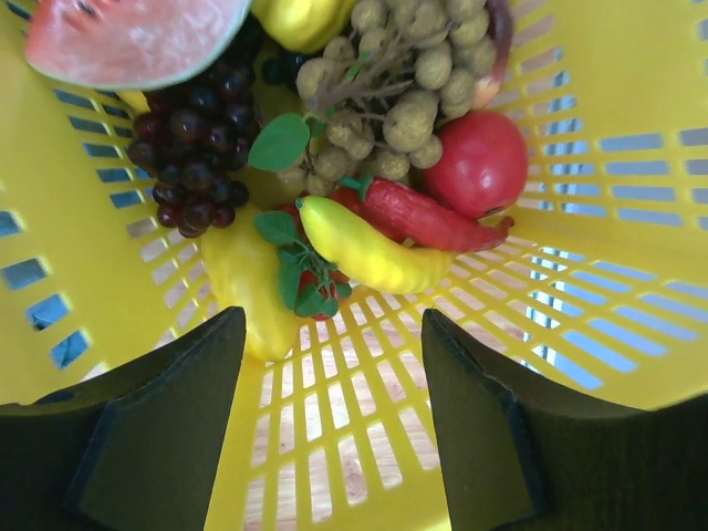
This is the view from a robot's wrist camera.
Of the yellow chili and the watermelon slice, the one the claw is nearest to is the yellow chili.
